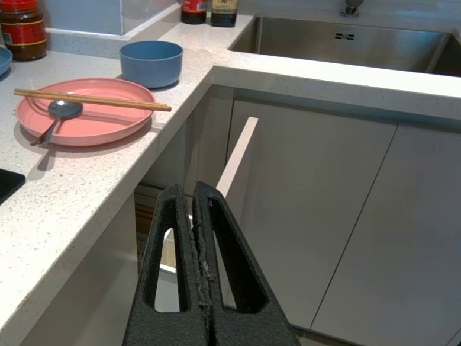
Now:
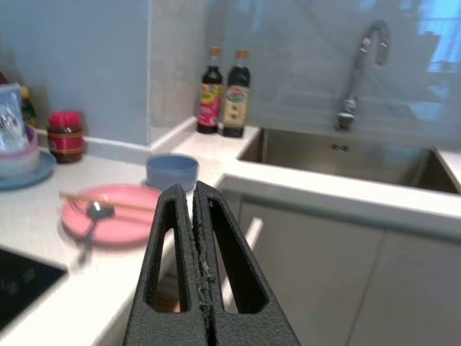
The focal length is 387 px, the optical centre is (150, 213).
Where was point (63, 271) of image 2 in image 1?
[19, 176]
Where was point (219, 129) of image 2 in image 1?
[207, 18]
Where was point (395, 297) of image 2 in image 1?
[399, 200]
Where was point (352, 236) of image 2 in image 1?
[359, 133]
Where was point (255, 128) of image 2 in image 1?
[249, 16]
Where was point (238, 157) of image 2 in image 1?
[230, 48]
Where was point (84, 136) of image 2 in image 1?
[46, 27]
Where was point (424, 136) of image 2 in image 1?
[443, 18]
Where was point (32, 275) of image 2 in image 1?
out of view
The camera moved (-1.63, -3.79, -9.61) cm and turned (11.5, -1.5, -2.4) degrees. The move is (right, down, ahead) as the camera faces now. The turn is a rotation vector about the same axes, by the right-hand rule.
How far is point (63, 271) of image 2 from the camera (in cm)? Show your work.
Match in image 1: (19, 176)
Lens distortion: small
Without the rotation = (19, 176) rotated by (-11.5, 1.5, 2.4) degrees = (30, 249)
Parallax in x = 30 − 63 = -33 px
Pixels from centre = 30 − 150 = -120 px
Depth = (focal length × move right − pixels from centre × move ahead) ÷ parallax = (387 × (-1.63) − (-120) × (-9.61)) ÷ (-33) = (-630.81 − 1153.2) ÷ (-33) = -1784.01 ÷ (-33) = 54.1 cm
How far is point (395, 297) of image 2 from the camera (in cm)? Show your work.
Match in image 1: (399, 200)
Lens distortion: small
Without the rotation = (399, 200) rotated by (-11.5, 1.5, 2.4) degrees = (417, 290)
Parallax in x = 417 − 395 = 22 px
Pixels from centre = 417 − 150 = 267 px
Depth = (focal length × move right − pixels from centre × move ahead) ÷ parallax = (387 × (-1.63) − 267 × (-9.61)) ÷ 22 = (-630.81 − (-2565.87)) ÷ 22 = 1935.06 ÷ 22 = 88.0 cm
